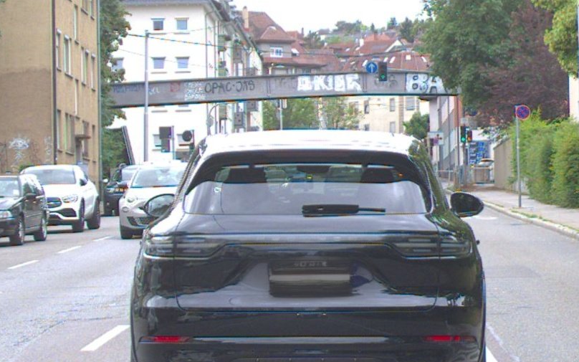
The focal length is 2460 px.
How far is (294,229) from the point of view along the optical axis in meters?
12.6

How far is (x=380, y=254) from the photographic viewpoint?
1258cm

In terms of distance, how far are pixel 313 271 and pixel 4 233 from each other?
36.5 metres

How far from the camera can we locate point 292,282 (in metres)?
12.6

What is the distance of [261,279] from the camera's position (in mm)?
12604

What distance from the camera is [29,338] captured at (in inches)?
841

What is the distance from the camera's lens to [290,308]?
12519 mm

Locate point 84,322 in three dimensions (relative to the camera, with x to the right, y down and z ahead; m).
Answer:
(-1.96, 1.35, 23.51)

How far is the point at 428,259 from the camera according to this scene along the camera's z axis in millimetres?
12704

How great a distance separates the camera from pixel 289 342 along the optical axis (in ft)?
41.1

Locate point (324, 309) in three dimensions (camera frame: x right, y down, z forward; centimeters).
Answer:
(18, 65, 1258)

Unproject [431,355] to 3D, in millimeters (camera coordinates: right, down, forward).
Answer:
(726, 887, 12590)

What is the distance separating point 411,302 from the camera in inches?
496
